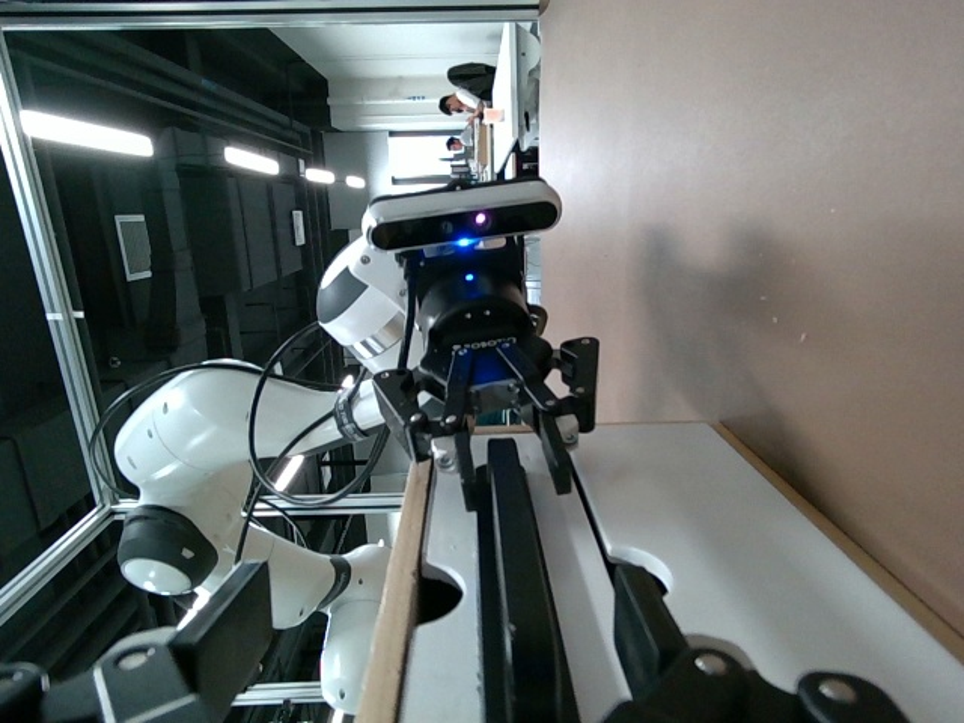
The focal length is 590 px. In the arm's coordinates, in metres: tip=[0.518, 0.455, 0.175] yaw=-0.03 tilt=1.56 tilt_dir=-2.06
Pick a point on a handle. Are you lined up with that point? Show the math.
Handle: pixel (514, 573)
Spot straight below the gripper: right of the picture
Offset right in the picture ~ -0.001 m
Offset up in the picture ~ -0.012 m
Picture right, in the arm's axes = (cos(yaw), sin(yaw)) = (cos(-0.03), sin(-0.03)) = (1.000, -0.030)
Picture up, in the arm's axes = (-sin(yaw), cos(yaw)) = (0.030, 1.000)
Move = offset right * picture right + offset up * picture up = -0.001 * (1.000, -0.030) + (-0.012) * (0.030, 1.000) = (-0.001, -0.012) m
Target = tip + move = (0.518, 0.455) + (-0.001, -0.012) = (0.517, 0.443) m
Distance to move = sqrt((-0.001)**2 + (-0.012)**2) = 0.012 m
Lined up (within 0.02 m)? 0.012 < 0.02, so yes
